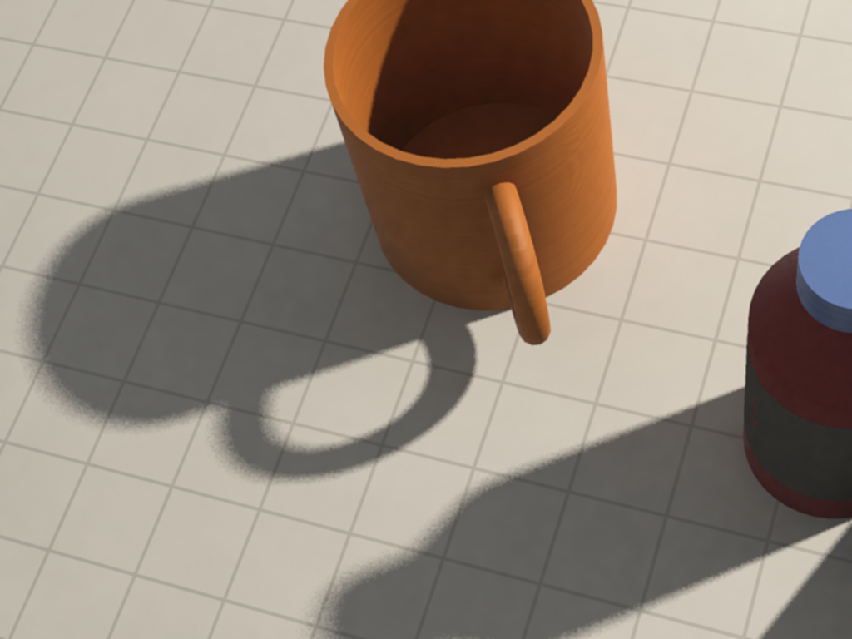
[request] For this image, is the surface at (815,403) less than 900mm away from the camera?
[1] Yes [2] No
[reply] 1
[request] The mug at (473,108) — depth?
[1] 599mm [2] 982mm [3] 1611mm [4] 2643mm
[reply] 1
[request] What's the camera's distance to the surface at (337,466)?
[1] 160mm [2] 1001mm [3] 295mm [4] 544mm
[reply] 4
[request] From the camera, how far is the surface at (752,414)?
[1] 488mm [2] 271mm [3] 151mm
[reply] 1
